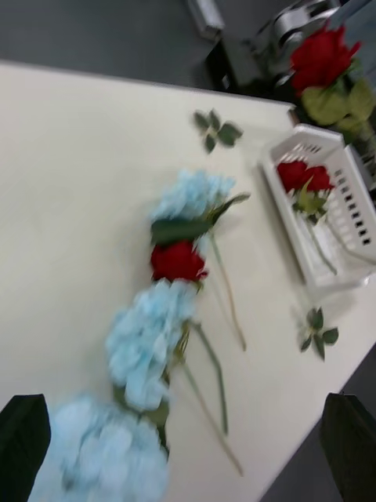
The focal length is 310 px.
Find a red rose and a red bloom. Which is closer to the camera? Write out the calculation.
Red rose: pixel (179, 260), depth ≈ 43.0 cm
Red bloom: pixel (290, 175), depth ≈ 68.9 cm
Depths: 43.0 < 68.9
Closer: red rose
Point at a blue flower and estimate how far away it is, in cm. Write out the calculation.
Position in the image: (139, 347)
Edges: (127, 401), (164, 280)
Apparent size = √((164 − 127)² + (401 − 280)²) = 127 px
Actual size ≈ 15.2 cm
Distance from the camera = focal length × actual size / apparent size = 310 × 15.2 / 127 = 37.1 cm
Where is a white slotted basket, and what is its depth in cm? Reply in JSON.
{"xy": [350, 208], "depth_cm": 81.4}
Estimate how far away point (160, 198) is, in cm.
52.5
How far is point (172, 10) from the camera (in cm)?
210.4
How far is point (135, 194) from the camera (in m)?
0.50
